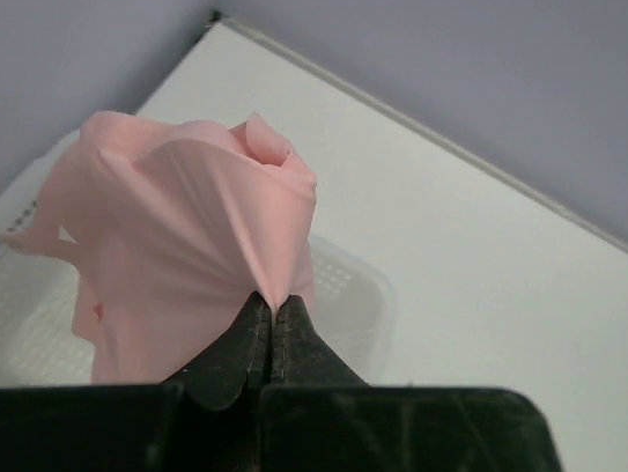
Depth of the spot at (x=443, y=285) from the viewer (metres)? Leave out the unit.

0.575

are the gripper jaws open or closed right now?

closed, pinching something

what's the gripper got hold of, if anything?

It's holding a piece of pink fabric.

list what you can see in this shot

pink cloth, black gripper, whitish perforated basket, white table, grey surroundings

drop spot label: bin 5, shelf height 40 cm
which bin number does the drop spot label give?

bin 5

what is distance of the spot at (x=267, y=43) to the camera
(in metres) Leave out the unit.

0.671

